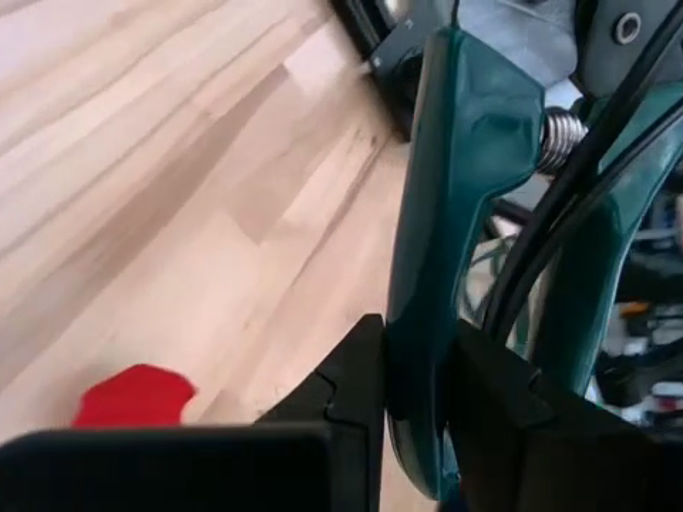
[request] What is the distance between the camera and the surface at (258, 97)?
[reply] 40.3 centimetres
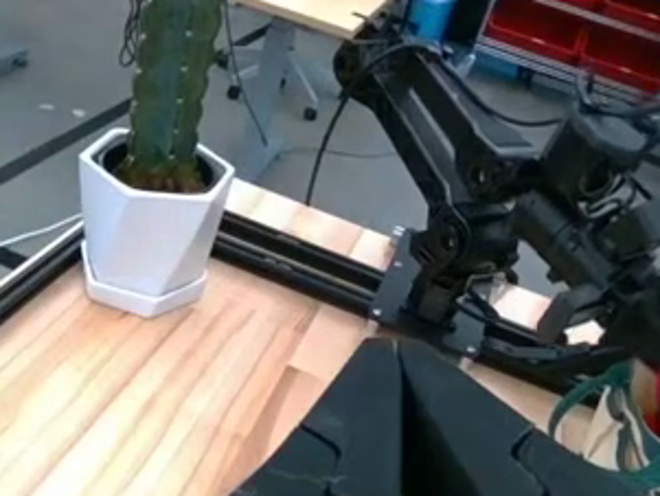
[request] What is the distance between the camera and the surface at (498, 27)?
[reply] 427.7 centimetres
